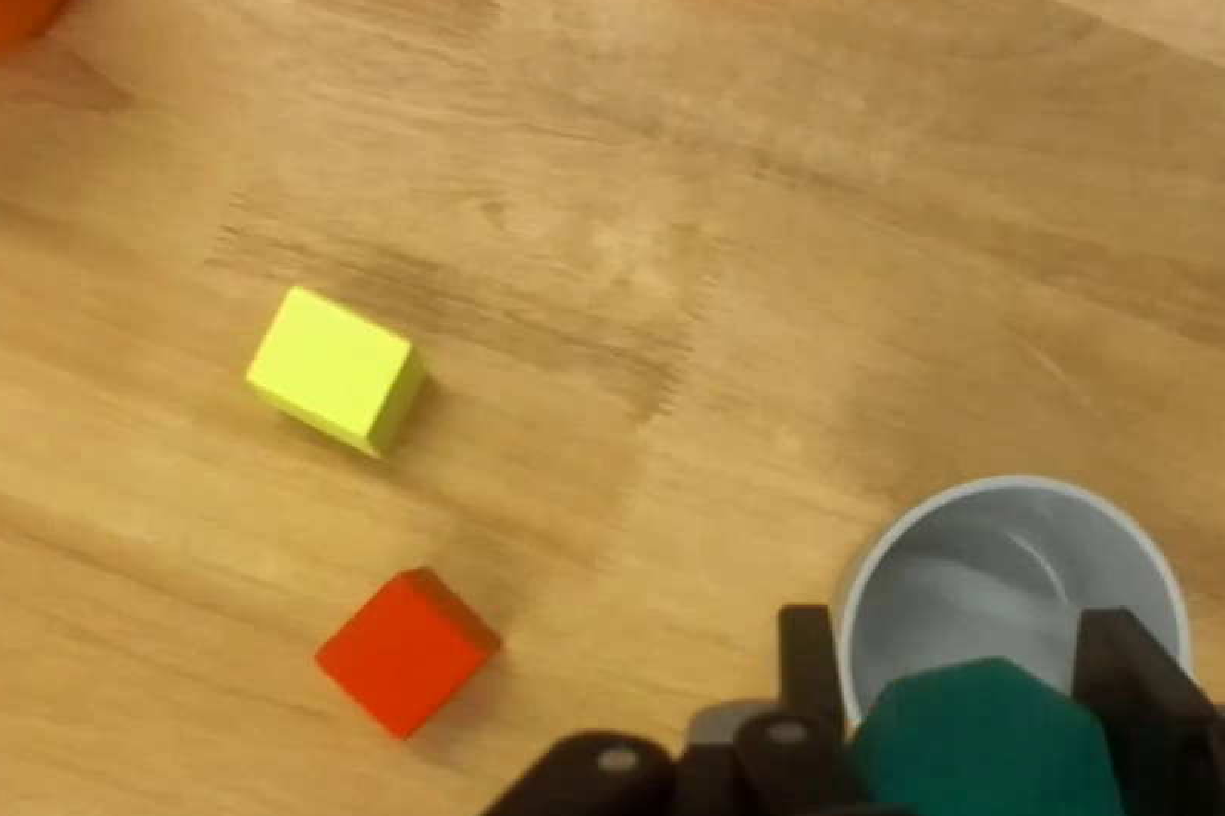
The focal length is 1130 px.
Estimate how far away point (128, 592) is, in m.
0.318
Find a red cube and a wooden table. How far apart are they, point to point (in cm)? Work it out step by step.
Red cube: at (401, 652), depth ≈ 29.5 cm
Wooden table: at (621, 175), depth ≈ 32.1 cm
Gap in the image plane ≈ 14.4 cm
Depth gap = 32.1 - 29.5 = 2.6 cm
Straight-line distance = √(gap in the image plane² + depth gap²) = √(14.4² + 2.6²) = 14.6 cm
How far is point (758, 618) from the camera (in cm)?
33.0
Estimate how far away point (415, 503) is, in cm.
32.2
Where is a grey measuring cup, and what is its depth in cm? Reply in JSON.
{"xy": [976, 589], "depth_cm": 32.6}
